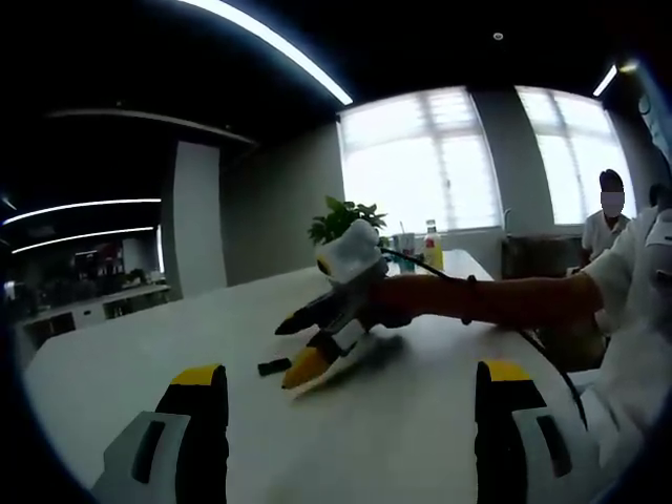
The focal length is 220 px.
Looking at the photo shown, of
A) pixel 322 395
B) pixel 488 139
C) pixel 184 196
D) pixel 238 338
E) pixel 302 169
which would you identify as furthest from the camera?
pixel 302 169

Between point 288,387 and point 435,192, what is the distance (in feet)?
7.69

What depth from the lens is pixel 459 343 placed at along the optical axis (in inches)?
9.72

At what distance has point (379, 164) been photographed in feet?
7.64

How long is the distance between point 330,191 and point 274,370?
8.211 feet

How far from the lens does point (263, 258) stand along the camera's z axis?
305.5cm

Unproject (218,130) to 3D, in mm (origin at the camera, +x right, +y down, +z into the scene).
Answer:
(-1587, -1676, 2057)

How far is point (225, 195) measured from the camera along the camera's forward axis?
3.27m

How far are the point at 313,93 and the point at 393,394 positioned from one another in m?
2.95

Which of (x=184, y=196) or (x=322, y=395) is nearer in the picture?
(x=322, y=395)

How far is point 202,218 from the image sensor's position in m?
2.09

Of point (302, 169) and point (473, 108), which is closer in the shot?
point (473, 108)

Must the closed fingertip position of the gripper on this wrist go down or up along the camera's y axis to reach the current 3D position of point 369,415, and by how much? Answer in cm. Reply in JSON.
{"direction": "down", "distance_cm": 7.2}

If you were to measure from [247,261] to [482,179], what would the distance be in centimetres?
332.5

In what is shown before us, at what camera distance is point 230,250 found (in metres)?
3.33

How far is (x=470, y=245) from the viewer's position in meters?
2.01

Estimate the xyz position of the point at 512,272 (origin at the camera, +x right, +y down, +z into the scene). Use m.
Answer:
(1.582, 0.064, 1.697)

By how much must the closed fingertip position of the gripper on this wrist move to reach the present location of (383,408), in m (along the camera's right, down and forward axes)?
(0.034, 0.071, 0.035)

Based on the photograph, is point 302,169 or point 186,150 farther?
point 302,169

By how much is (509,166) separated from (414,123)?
3.787ft

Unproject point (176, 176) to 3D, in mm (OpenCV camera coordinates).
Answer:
(-1835, -960, 1748)

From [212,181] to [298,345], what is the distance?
2.67 meters

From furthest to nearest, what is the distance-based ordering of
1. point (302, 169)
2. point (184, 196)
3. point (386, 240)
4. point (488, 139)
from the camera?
1. point (302, 169)
2. point (184, 196)
3. point (488, 139)
4. point (386, 240)

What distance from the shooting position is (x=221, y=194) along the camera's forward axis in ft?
10.87

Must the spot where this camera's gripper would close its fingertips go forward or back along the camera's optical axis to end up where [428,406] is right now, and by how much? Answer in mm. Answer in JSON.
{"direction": "forward", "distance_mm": 25}

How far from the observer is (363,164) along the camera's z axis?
2408 mm

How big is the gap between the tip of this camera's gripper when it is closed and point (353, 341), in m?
0.09
